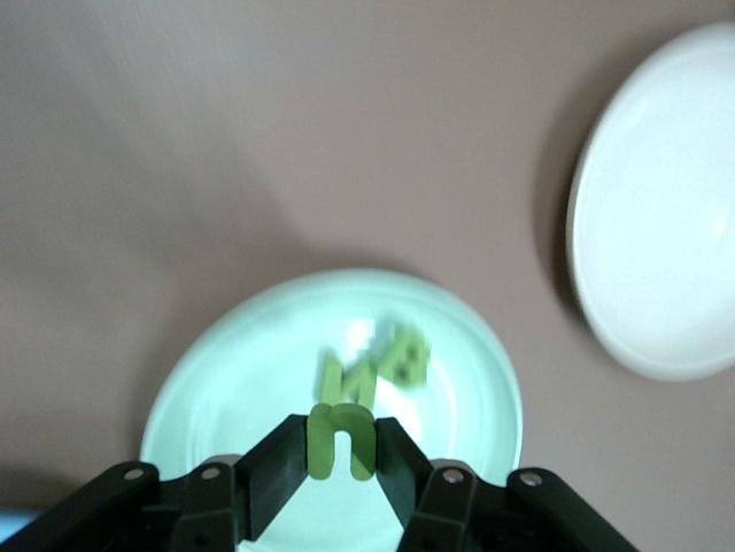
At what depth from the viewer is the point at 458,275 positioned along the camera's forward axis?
25.6 cm

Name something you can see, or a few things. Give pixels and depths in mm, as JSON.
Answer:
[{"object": "green plate", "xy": [231, 380], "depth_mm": 227}]

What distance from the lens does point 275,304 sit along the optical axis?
22.5 centimetres

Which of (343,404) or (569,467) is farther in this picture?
(569,467)

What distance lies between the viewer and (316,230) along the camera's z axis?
23.0cm

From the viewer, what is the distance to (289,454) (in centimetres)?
13.6

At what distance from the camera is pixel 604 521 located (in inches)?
3.67

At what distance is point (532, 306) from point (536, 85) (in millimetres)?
128

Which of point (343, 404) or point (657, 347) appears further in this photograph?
point (657, 347)

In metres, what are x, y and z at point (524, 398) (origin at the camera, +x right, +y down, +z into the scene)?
(0.098, 0.075, 0.284)

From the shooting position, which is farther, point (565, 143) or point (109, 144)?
point (565, 143)

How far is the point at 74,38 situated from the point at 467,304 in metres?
0.229

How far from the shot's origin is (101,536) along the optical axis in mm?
91

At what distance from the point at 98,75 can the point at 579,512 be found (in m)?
0.237

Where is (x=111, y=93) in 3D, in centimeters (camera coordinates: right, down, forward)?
(-11.5, -8.3, 19.5)

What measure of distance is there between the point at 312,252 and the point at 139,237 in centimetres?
8.2

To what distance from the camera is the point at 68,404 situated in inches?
8.36

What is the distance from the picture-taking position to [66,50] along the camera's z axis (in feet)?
0.617
